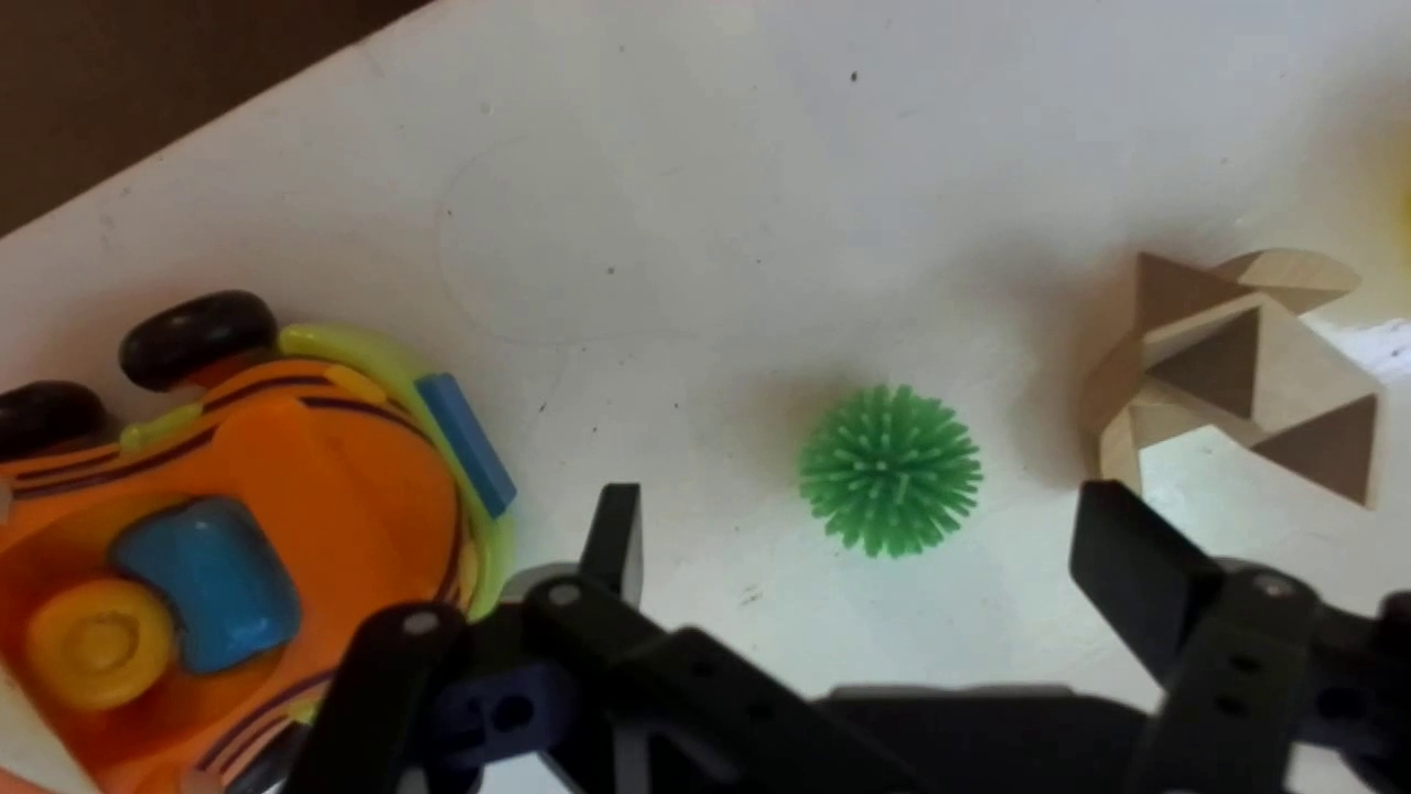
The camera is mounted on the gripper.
Measured from the camera, the orange toy car is 5 inches away.
In this image, the depth of the green toy is roughly 7 inches.
